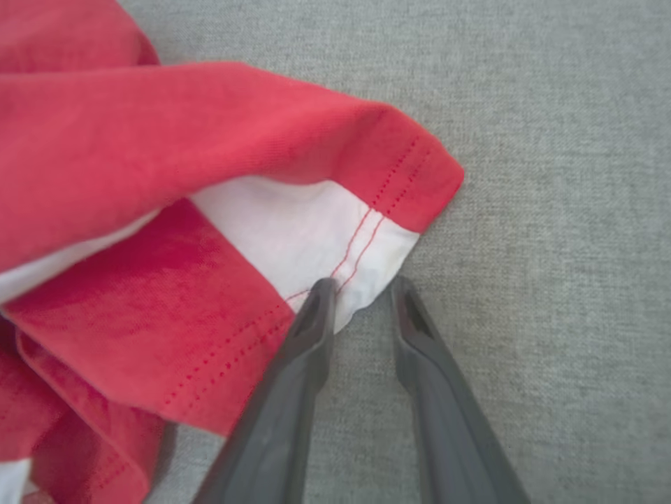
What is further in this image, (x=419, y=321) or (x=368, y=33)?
(x=368, y=33)

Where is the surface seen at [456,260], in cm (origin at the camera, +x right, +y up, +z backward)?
(3.5, -0.2, -9.7)

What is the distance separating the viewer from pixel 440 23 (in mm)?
124

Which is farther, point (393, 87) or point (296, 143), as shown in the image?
point (393, 87)

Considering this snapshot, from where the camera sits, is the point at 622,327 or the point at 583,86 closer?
the point at 622,327

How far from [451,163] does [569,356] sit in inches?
2.47

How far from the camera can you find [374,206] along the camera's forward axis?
0.102 metres

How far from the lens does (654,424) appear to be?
0.072 meters

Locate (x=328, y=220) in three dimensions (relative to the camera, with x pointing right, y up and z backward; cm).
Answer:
(-0.2, 0.9, -10.5)

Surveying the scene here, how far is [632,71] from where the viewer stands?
0.098m

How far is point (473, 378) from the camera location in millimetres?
88

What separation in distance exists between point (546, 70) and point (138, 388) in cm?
15.0

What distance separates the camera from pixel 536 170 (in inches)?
3.84

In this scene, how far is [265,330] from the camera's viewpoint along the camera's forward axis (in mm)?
98

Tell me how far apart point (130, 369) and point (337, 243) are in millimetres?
62

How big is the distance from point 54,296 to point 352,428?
3.23 inches

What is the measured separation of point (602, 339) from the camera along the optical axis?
8.0 cm
